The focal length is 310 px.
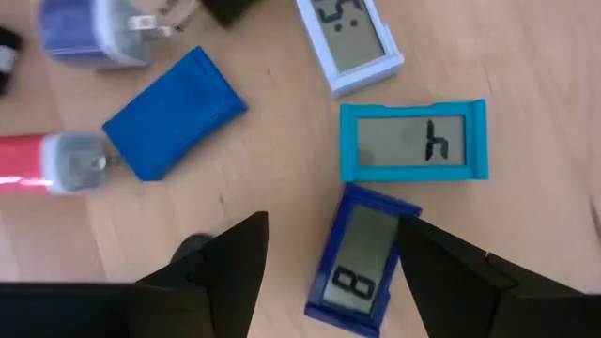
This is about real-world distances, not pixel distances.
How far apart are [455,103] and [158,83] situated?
14.0cm

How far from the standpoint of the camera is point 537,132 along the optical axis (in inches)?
5.67

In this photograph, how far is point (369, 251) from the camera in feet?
0.458

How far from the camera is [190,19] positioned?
0.163 metres

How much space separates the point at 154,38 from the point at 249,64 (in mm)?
54

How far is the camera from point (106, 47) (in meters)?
0.139

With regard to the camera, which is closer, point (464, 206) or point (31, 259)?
point (464, 206)

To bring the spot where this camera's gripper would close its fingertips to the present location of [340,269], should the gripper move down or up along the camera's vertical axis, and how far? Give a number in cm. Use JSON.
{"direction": "down", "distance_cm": 2.6}

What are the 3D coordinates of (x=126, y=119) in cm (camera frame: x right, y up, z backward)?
(-8.7, 2.6, -14.8)

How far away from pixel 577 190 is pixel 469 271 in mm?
120

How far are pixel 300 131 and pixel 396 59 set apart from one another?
0.056 metres

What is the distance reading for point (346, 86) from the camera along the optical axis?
14.0 centimetres

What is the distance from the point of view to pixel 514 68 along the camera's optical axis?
146mm

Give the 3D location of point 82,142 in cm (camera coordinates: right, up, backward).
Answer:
(-10.8, 1.5, -14.7)

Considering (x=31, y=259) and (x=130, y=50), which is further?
(x=31, y=259)

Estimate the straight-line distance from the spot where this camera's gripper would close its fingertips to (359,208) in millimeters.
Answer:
35

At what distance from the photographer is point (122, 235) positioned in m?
0.163

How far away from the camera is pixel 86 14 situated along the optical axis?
135mm

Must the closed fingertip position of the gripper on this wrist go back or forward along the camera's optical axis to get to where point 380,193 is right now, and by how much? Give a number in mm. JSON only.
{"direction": "forward", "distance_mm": 31}

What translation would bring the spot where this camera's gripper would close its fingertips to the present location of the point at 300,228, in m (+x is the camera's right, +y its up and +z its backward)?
(-0.011, -0.010, -0.044)

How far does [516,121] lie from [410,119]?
5.3 cm

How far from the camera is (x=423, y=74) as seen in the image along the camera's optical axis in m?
0.150

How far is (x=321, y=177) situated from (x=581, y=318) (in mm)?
116

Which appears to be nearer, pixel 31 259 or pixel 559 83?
pixel 559 83

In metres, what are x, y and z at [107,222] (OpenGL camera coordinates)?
(-0.107, -0.028, -0.164)
